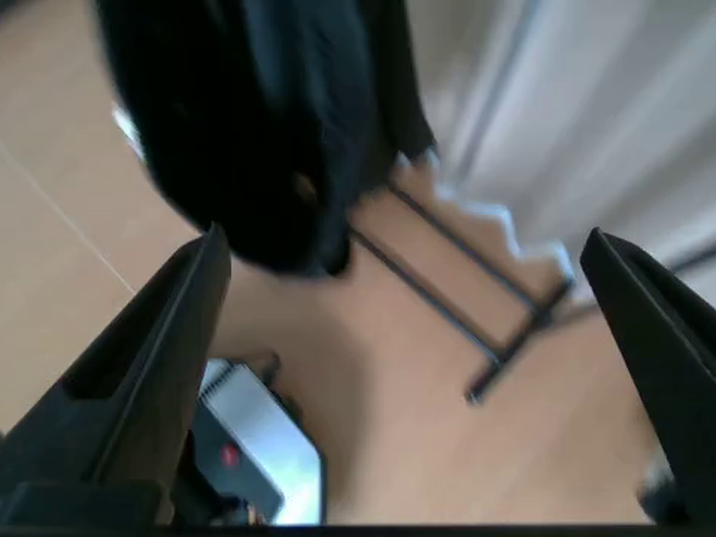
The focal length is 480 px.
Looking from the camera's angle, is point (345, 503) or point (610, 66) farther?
point (345, 503)

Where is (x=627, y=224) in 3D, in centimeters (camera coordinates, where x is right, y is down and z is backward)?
(53.2, -8.7, -93.4)

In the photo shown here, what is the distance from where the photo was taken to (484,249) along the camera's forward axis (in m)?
1.274

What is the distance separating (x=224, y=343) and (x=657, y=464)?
3.476 ft

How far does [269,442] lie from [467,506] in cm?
51.0

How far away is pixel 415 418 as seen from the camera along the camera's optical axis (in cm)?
116.2

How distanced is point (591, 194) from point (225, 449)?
2.800ft

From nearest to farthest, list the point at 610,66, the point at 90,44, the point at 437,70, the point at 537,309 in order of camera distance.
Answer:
the point at 610,66 → the point at 437,70 → the point at 537,309 → the point at 90,44

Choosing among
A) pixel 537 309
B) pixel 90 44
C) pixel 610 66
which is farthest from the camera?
pixel 90 44

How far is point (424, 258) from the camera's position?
1.270 meters

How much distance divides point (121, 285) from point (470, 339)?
0.895m

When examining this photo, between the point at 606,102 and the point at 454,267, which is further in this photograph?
the point at 454,267

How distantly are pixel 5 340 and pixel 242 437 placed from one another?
72.2cm

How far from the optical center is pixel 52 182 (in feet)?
4.353

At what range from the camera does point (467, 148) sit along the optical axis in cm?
107.0

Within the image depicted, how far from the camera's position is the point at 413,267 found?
1.264 m

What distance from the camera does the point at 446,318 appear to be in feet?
4.021

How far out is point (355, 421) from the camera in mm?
1165

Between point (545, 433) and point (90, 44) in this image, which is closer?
point (545, 433)

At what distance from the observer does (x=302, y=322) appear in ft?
4.052

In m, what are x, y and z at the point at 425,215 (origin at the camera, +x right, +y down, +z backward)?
(0.186, -0.144, -1.303)

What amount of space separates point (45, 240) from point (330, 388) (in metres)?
0.838

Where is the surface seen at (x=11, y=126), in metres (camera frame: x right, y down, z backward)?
(-0.974, -0.402, -1.380)
